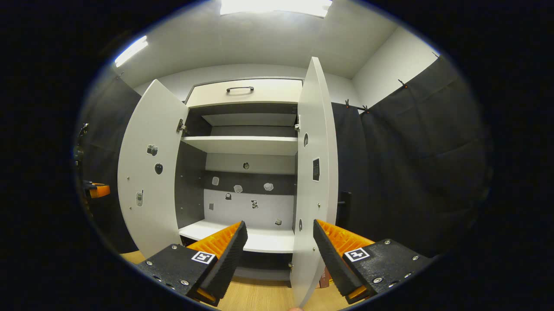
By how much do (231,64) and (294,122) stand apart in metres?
1.940

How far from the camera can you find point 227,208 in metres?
0.683

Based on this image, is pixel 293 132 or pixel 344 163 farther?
pixel 344 163

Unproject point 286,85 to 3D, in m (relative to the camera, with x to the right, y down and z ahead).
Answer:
(0.036, -0.354, 0.515)

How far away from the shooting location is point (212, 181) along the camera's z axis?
70.8 centimetres

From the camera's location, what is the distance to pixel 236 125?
0.752m

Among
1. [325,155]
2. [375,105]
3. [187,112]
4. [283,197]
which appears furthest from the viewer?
[375,105]

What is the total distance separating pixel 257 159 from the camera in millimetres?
749

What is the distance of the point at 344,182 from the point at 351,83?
1985mm

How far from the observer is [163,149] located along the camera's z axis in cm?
36.5

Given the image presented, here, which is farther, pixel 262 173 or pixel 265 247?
pixel 262 173

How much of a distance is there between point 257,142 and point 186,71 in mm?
2465

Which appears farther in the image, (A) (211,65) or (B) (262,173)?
(A) (211,65)

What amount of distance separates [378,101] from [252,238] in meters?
1.911

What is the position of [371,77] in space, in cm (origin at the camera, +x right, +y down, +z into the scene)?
(126.0, -125.4, 122.7)

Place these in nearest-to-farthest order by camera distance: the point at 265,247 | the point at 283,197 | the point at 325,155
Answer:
1. the point at 325,155
2. the point at 265,247
3. the point at 283,197

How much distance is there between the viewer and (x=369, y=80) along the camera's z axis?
1.278m

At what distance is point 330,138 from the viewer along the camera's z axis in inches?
7.56

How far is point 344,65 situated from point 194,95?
7.025 ft

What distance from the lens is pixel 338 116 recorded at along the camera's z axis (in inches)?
40.38

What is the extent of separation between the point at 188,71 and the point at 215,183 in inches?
93.64

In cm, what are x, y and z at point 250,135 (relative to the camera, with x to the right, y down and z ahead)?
(-15.1, -14.4, 74.7)

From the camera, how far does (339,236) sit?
0.324 ft
